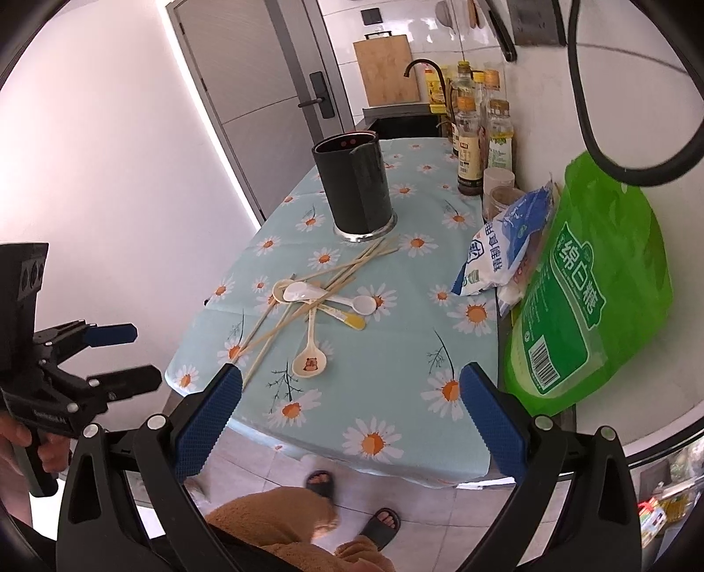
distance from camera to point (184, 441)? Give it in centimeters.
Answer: 6.2 centimeters
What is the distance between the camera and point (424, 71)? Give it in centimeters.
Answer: 88.9 centimeters
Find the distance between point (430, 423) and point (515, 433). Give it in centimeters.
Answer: 20.1 centimeters
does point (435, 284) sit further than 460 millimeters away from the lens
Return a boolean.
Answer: false
